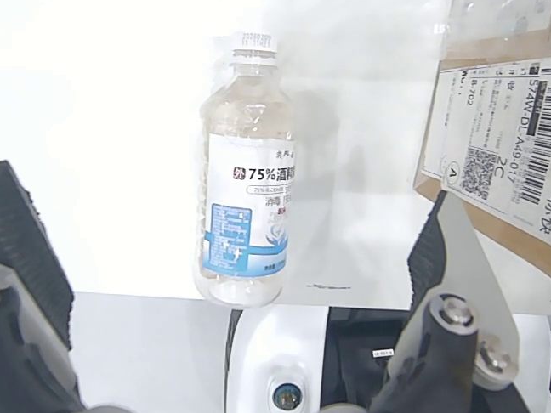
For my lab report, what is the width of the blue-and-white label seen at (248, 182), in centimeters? Just about 5.0 centimeters.
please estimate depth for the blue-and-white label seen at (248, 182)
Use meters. Maybe 0.247 meters.
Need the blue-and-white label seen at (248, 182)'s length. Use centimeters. I make the blue-and-white label seen at (248, 182) about 8.7 centimeters.
